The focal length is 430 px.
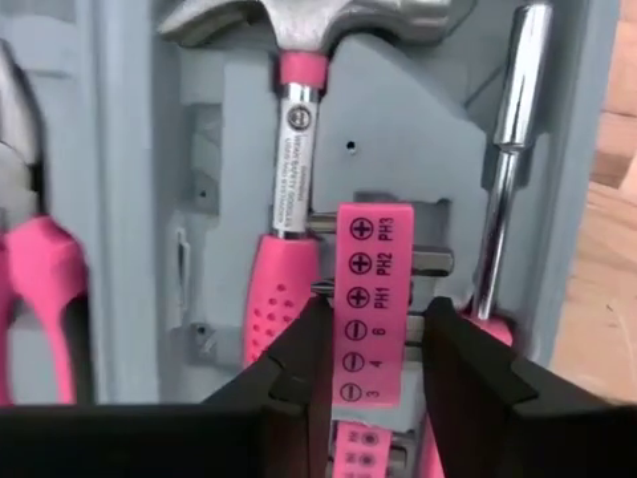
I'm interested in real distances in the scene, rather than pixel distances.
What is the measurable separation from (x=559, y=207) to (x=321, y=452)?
8.3cm

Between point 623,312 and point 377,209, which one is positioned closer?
point 377,209

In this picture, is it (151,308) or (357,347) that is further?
(151,308)

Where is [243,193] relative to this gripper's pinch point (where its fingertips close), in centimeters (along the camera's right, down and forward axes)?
(-3.5, -3.2, 1.1)

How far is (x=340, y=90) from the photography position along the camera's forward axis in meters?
0.106

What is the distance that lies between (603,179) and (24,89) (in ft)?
0.556

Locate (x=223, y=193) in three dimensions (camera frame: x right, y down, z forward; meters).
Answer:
(-0.026, -0.013, 0.121)

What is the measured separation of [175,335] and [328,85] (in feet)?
0.277

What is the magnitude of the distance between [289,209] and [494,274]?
0.056m

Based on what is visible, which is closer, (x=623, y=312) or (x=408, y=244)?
(x=408, y=244)

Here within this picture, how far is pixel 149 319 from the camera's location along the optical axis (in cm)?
12.4

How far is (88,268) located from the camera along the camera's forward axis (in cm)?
12.8

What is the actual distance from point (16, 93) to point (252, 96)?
0.224ft

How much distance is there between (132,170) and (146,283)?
0.103 ft

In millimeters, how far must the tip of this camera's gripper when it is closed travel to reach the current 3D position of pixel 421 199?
31

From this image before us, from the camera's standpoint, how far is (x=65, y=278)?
128 millimetres

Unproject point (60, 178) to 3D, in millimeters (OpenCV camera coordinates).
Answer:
(-75, -18, 127)

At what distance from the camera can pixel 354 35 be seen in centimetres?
10.4

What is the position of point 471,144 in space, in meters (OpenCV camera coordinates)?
(0.038, -0.024, 0.106)

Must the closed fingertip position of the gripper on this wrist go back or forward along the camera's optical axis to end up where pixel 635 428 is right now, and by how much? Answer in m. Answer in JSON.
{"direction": "back", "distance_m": 0.072}

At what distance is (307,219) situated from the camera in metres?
0.110

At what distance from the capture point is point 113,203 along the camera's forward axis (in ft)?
0.391

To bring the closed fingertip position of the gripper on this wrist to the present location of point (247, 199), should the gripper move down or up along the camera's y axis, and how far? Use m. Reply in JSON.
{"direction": "up", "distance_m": 0.030}

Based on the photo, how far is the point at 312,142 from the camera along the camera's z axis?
10.7 centimetres

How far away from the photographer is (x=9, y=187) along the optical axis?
0.129 metres
